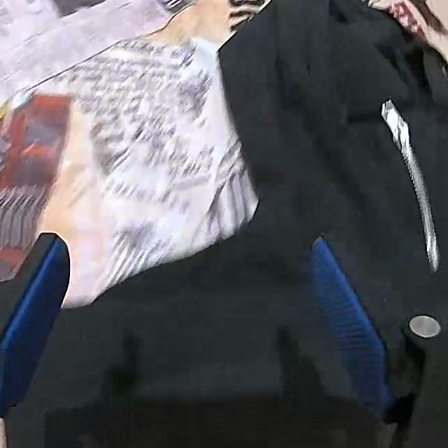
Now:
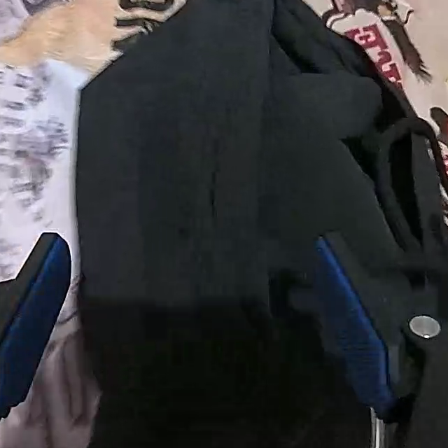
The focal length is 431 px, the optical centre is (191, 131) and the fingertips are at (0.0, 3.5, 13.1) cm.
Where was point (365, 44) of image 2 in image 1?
[397, 15]
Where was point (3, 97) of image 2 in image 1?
[166, 62]
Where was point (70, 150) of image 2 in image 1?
[216, 87]
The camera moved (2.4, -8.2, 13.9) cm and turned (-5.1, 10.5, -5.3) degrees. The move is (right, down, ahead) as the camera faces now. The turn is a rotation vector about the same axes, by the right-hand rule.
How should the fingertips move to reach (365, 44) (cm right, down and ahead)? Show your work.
In image 1: (397, 15)
Lens distortion: too large to triangulate
Depth ≈ 32.3 cm
Right of the camera ≈ 14.0 cm
Down from the camera ≈ -7.0 cm
Offset = (right, down, depth) - fingertips = (14.0, -7.0, 32.3) - (0.0, 3.5, 13.1) = (14.0, -10.5, 19.2) cm
Would closing now pinch that exact spot? no
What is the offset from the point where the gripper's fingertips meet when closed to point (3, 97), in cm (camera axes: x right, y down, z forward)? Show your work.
In image 1: (166, 62)
Lens distortion: too large to triangulate
Depth ≈ 23.4 cm
Right of the camera ≈ -10.9 cm
Down from the camera ≈ -2.0 cm
Offset = (right, down, depth) - fingertips = (-10.9, -2.0, 23.4) - (0.0, 3.5, 13.1) = (-10.9, -5.5, 10.3) cm
Would closing now pinch that exact spot? no
